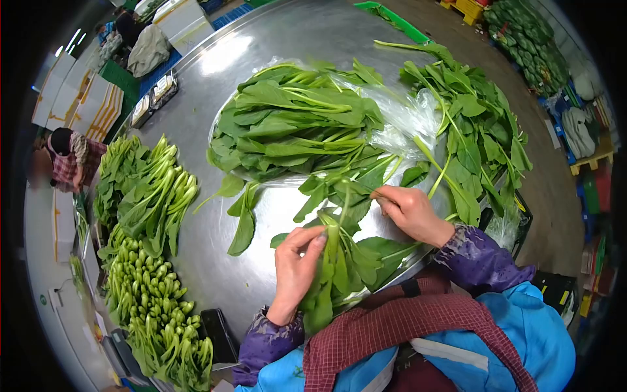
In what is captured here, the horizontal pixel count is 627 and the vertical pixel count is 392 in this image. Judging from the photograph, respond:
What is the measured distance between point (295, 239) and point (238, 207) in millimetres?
231

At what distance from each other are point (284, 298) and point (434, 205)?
371 millimetres

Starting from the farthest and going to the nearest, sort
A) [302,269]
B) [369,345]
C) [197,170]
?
1. [197,170]
2. [302,269]
3. [369,345]

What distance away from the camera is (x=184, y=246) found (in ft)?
1.56

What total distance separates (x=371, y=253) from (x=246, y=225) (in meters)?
0.29

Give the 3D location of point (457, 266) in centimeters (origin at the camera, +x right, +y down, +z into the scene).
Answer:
(20.7, 10.0, 24.0)

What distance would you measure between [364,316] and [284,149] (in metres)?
0.29

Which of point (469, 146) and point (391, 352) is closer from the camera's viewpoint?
point (391, 352)

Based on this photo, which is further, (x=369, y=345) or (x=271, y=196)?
(x=271, y=196)

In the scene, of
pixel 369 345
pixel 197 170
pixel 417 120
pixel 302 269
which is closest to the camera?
pixel 369 345

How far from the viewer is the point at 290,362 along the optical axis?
0.19m

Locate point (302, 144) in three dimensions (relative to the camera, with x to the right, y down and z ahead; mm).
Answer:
(-31, -102, 359)

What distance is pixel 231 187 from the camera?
465 millimetres

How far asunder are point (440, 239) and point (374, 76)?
1.480 ft

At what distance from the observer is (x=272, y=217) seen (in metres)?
0.47

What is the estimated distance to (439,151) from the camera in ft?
1.45

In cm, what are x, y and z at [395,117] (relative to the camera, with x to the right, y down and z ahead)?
(16.9, -18.3, 39.8)

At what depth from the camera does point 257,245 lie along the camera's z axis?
1.481 ft

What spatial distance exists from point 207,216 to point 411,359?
0.53m

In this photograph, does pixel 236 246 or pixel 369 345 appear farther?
pixel 236 246

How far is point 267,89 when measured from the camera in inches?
12.37

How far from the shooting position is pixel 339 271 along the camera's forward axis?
314 mm

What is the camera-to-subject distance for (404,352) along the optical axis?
0.15 meters
